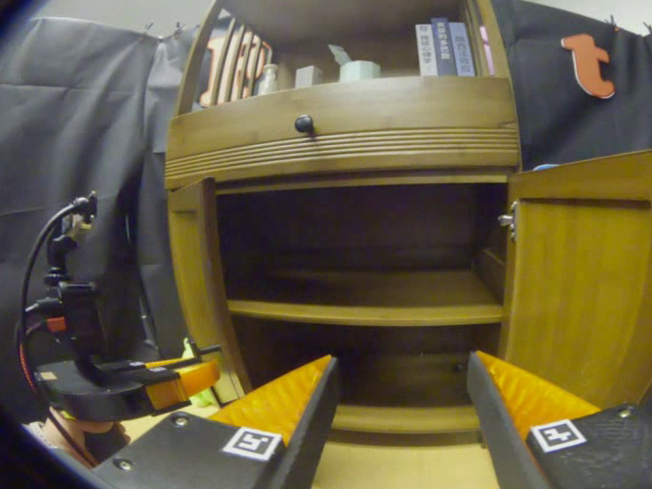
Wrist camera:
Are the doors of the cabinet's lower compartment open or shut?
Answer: The doors are open.
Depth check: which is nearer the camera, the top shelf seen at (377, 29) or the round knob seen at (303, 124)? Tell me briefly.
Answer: It looks like the round knob is nearer.
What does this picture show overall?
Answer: A wrist or gripper camera looks at a wooden cabinet with books and small items on its upper shelf, with black and orange gripper fingers in the foreground and another gripper at the left.
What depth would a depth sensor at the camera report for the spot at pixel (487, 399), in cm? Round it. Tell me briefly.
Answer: 10cm, roughly.
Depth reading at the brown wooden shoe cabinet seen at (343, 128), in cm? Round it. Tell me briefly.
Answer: Around 33cm.
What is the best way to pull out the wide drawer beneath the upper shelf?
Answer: Grip its dark knob and pull gently.
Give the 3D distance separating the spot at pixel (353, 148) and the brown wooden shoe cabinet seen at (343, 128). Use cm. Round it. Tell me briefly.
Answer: About 3cm.
